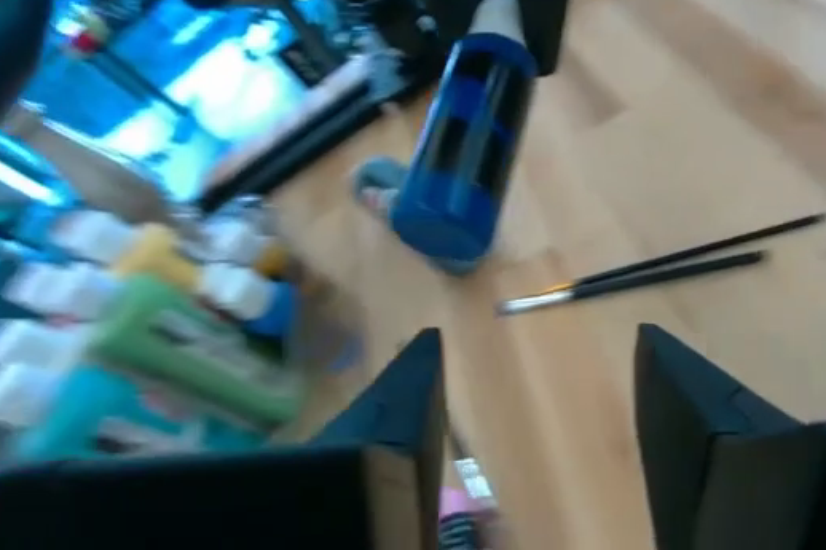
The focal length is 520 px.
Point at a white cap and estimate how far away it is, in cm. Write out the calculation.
Pixel: (91, 233)
Opposite edges: (64, 220), (127, 251)
Apparent size = √((127 − 64)² + (251 − 220)²) = 70 px
Actual size ≈ 4.2 cm
Depth = focal length × actual size ÷ apparent size = 520 × 4.2 ÷ 70 = 31.2 cm
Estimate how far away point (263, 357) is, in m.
0.343
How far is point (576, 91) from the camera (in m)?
0.407
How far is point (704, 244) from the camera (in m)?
0.277
